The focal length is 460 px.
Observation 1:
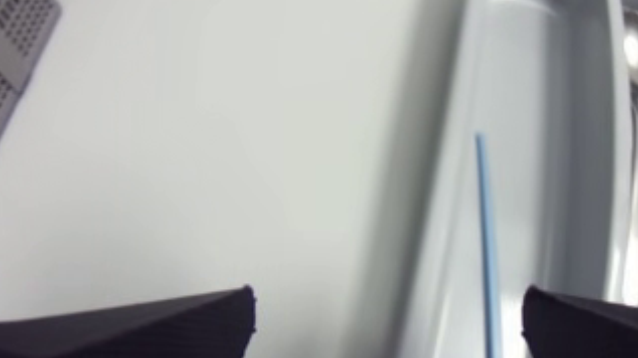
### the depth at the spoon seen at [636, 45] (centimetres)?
Approximately 23.8 cm.

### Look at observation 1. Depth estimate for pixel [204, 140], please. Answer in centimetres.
Depth: 25.5 cm.

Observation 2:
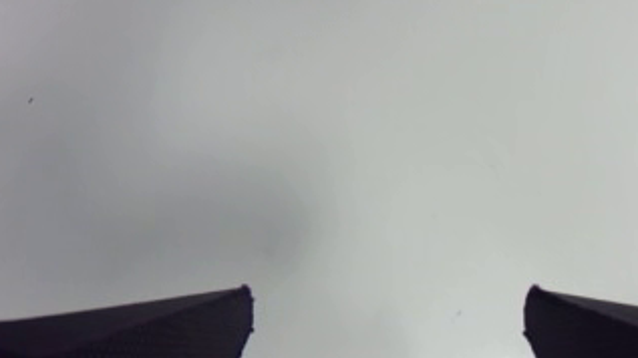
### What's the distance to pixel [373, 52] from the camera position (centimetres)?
Roughly 25.3 cm.

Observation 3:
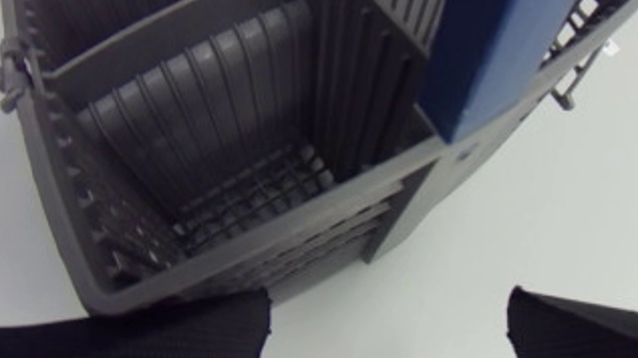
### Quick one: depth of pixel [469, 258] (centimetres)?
I'd say 18.9 cm.

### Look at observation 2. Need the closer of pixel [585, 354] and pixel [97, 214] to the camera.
Pixel [585, 354] is the nearer one.

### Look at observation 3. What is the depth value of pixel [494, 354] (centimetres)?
Approximately 17.3 cm.

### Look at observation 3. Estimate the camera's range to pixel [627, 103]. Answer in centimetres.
22.2 cm.

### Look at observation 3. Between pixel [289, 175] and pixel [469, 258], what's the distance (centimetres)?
That's roughly 8.5 cm.

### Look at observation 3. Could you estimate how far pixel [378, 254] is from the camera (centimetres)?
Its depth is about 17.5 cm.

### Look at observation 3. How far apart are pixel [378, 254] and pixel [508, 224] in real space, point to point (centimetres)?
Around 6.6 cm, point to point.

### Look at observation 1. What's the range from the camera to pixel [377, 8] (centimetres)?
About 28.3 cm.

